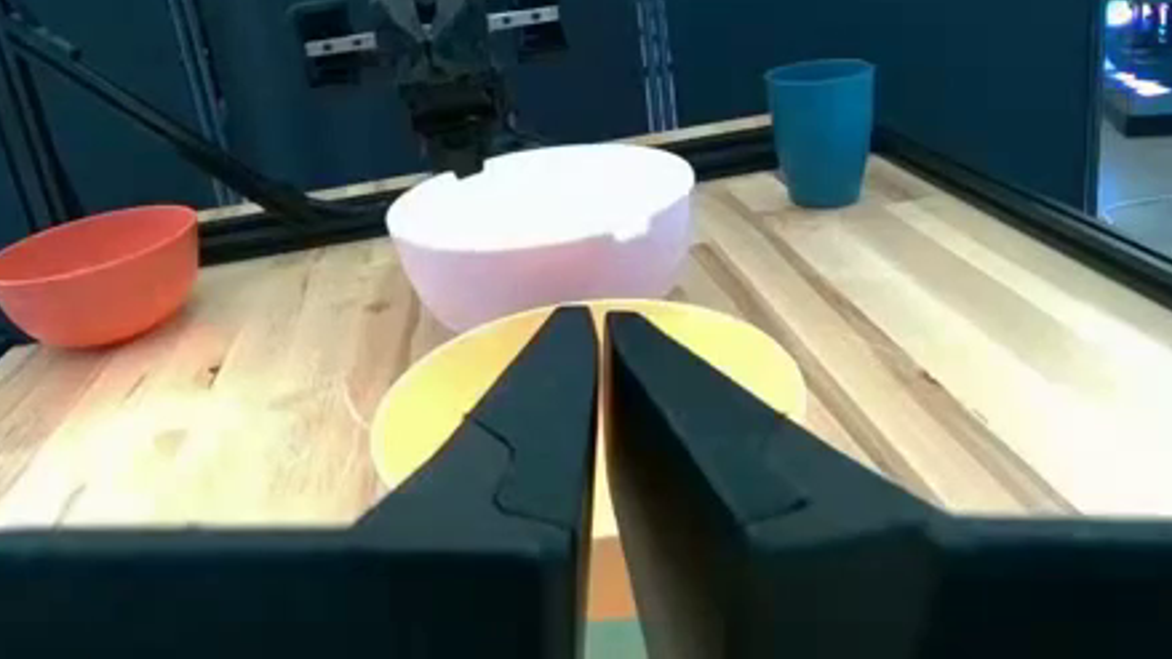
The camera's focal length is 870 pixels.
Q1. Do you think the blue cup is narrow enough for the gripper fingers if they open to 14 cm?
A1. Yep.

Q2. Taking the white bowl at column 604, row 241 as the reference point, is the blue cup to the right or to the left in the picture?
A2. Right.

Q3. Image-space vertical direction needed to move the white bowl at column 604, row 241 onto the blue cup: up or down?
A3. Up.

Q4. To reach the white bowl at column 604, row 241, does the red bowl at column 86, row 284 need to go left or right, judging by the image?
A4. Right.

Q5. Tell me if the red bowl at column 86, row 284 is up or down from the blue cup in this photo.
A5. Down.

